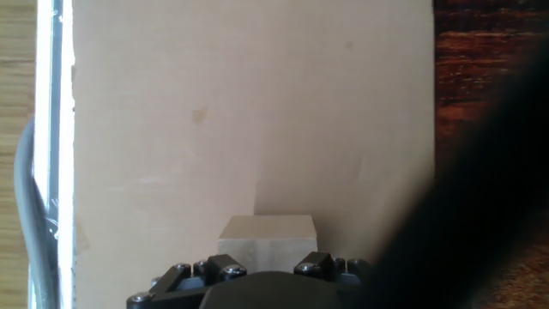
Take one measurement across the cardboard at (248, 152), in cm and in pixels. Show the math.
Real size ≈ 29.0 cm
Opposite edges: (74, 154), (432, 151)
Size in pixels = √((432 - 74)² + (154 - 151)²) = 358 px
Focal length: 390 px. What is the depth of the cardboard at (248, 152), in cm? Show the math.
Depth = focal length · real size / size in pixels = 390 · 29.0 / 358 = 31.6 cm
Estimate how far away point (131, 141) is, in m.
0.318
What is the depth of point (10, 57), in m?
1.262
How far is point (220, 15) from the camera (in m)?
0.316
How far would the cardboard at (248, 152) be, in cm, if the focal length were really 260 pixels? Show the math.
Depth = focal length · real size / size in pixels = 260 · 29.0 / 358 = 21.1 cm
